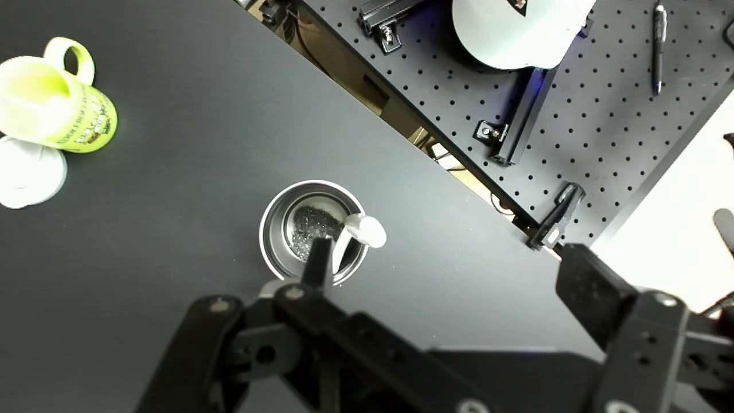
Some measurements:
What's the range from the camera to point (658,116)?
That's 24.1 inches.
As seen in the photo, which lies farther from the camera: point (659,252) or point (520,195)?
That would be point (659,252).
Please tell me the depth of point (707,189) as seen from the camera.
The camera is 58.6 inches from point (707,189).
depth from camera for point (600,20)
About 23.8 inches from the camera.
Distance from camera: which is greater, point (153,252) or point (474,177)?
Farther: point (474,177)
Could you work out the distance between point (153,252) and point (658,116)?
Roughly 28.3 inches.
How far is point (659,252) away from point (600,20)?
Approximately 45.9 inches.
